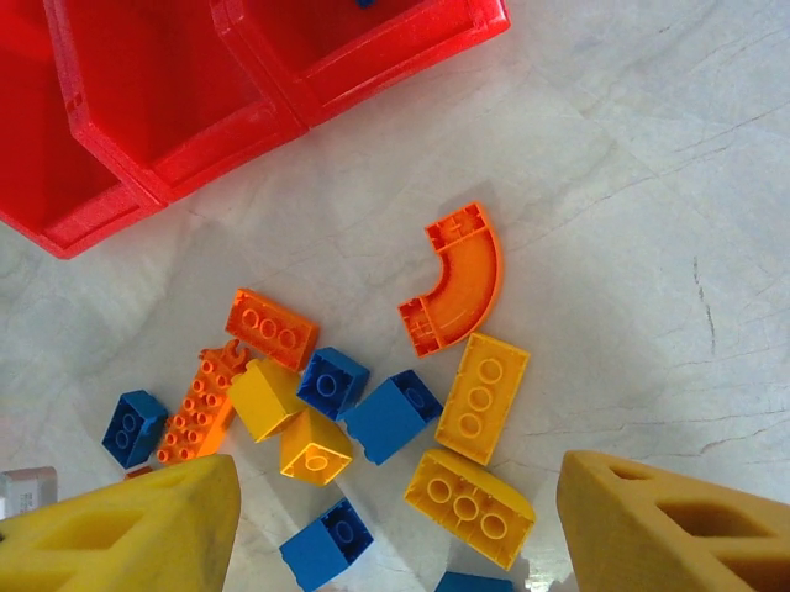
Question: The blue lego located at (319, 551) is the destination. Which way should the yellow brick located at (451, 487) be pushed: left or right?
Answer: Left

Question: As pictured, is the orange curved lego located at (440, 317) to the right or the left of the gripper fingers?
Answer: Right

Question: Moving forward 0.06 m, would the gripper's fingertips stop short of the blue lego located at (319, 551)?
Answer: Yes

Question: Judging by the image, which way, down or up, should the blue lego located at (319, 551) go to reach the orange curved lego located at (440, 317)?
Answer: Up

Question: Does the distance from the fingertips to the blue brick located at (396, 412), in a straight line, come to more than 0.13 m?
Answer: Yes

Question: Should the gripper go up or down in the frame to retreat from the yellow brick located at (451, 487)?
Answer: Up

